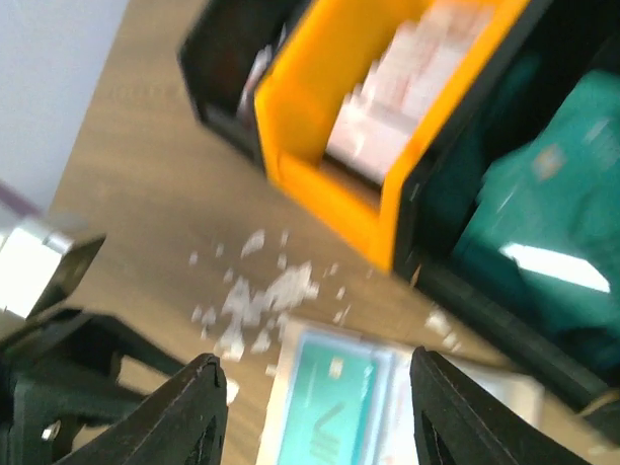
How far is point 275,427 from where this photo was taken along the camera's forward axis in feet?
0.875

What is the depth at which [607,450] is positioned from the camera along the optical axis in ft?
0.564

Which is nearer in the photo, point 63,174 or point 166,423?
point 166,423

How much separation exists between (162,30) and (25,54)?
0.212 meters

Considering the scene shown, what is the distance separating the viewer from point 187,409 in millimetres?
75

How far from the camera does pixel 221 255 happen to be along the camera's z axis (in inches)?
13.62

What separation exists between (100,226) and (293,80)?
345 mm

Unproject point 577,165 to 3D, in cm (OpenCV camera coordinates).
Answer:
(11.9, -3.0, 17.3)

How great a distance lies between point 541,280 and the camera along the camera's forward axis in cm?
18.5

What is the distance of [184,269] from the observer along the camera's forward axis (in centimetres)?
36.9

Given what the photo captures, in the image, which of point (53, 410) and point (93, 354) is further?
point (93, 354)

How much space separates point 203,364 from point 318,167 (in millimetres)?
219

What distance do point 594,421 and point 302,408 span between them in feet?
0.527

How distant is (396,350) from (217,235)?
19.2cm

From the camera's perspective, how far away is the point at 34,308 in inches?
6.96

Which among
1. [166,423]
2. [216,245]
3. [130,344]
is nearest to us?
[166,423]

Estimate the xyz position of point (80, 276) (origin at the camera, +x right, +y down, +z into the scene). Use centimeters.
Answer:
(-12.3, 2.3, 21.3)

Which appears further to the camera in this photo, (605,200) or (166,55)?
(166,55)

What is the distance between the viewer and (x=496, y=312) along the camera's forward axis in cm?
17.1

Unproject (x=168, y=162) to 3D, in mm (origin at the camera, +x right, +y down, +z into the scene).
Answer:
(-152, -75, 429)

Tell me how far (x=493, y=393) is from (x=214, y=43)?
1.069ft

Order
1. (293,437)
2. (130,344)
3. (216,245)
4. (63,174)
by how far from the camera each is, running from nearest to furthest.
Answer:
(130,344)
(293,437)
(216,245)
(63,174)

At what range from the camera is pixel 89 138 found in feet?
1.834
